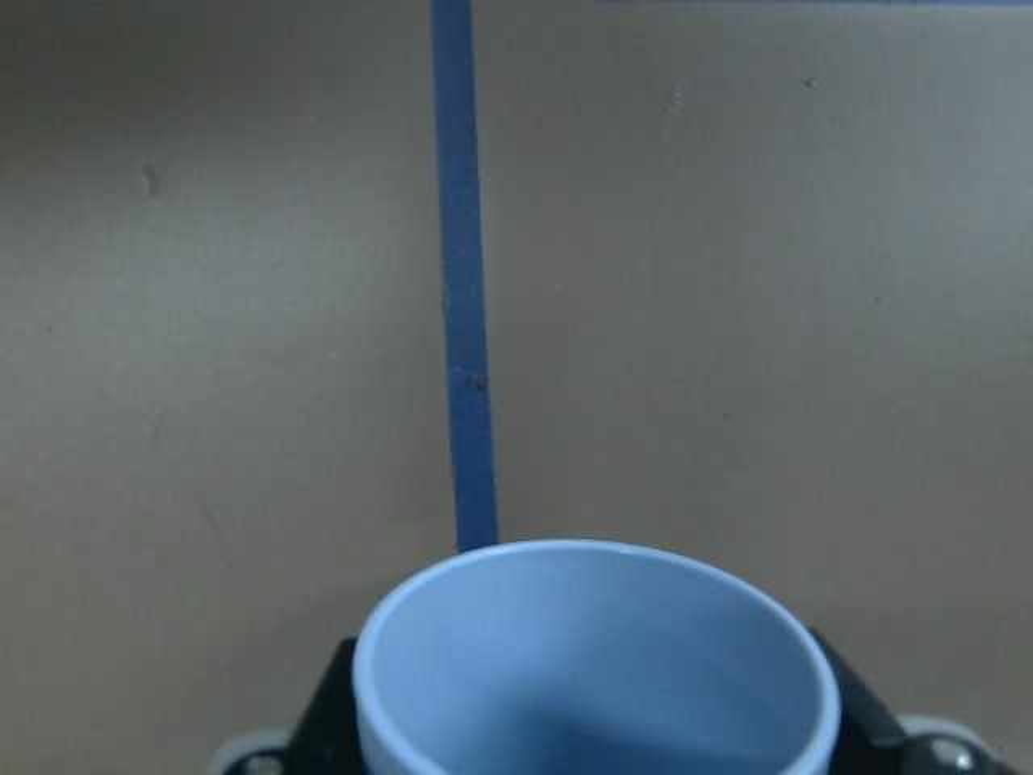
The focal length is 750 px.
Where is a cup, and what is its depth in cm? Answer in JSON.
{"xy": [528, 657], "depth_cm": 15.2}
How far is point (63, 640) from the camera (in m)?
0.172
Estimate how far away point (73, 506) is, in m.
0.174
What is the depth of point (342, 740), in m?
0.119
